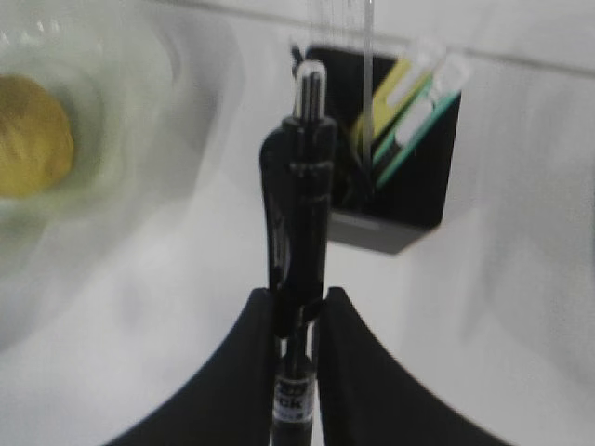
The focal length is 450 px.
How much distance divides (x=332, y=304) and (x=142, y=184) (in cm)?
24.7

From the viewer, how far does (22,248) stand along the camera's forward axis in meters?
0.316

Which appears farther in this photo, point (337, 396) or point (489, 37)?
point (489, 37)

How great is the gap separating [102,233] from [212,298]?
0.293ft

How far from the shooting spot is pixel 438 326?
28.7 cm

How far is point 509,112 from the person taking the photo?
31.0 centimetres

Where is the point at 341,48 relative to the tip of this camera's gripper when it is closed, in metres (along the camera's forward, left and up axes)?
(0.095, -0.021, 0.100)

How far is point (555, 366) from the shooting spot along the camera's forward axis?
0.278m

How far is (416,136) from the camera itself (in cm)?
22.9

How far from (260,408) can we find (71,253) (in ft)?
0.920

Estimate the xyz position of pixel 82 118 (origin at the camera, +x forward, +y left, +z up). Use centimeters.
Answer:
(32.7, 15.5, 6.2)

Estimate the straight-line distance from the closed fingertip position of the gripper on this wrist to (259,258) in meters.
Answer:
0.184

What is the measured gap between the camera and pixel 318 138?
93 millimetres

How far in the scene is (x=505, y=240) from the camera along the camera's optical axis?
0.967 feet

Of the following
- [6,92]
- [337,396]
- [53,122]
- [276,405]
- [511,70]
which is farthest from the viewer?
[511,70]

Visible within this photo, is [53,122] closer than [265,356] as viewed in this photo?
No

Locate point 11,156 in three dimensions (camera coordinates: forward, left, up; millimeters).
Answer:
(270, 169, 29)

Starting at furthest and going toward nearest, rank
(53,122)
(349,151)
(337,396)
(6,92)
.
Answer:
(53,122), (6,92), (349,151), (337,396)

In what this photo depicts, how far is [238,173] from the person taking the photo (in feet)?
1.035

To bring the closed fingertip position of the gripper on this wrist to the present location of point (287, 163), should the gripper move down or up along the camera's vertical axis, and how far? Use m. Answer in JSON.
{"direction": "up", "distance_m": 0.034}

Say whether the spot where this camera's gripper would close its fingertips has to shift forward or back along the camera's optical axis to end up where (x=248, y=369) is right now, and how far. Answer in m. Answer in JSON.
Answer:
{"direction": "back", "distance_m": 0.041}

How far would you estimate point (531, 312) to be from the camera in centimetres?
28.5

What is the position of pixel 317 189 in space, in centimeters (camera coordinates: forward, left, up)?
(9.7, -0.4, 0.4)

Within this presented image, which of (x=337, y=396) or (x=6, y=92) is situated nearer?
(x=337, y=396)

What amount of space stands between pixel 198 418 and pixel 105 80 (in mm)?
317

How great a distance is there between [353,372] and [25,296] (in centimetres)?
30.3

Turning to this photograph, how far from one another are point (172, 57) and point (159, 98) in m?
0.034
